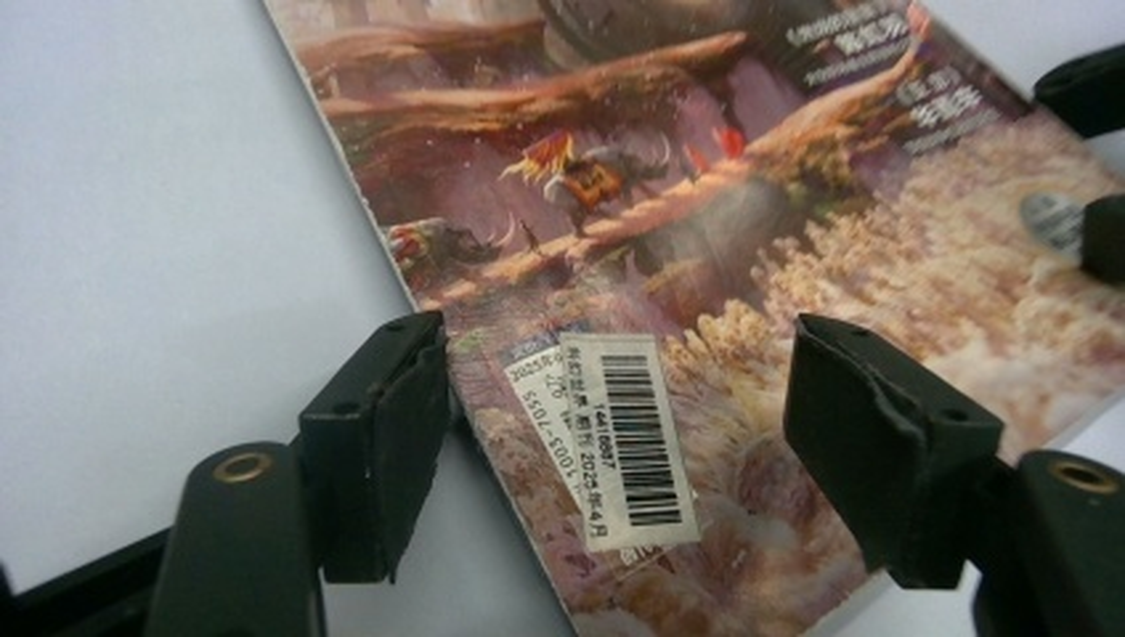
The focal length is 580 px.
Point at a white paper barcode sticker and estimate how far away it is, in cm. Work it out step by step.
Location: (638, 510)
Edge pixels: (617, 336), (643, 544)
Size in the image = √((643 - 617)² + (544 - 336)²) = 210 px
Real size ≈ 3.4 cm
Depth = focal length · real size / size in the image = 580 · 3.4 / 210 = 9.4 cm
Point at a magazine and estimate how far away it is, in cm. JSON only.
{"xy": [659, 173], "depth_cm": 13.1}
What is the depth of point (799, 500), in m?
0.091
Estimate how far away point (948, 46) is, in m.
0.180
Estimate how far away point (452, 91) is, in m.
0.136
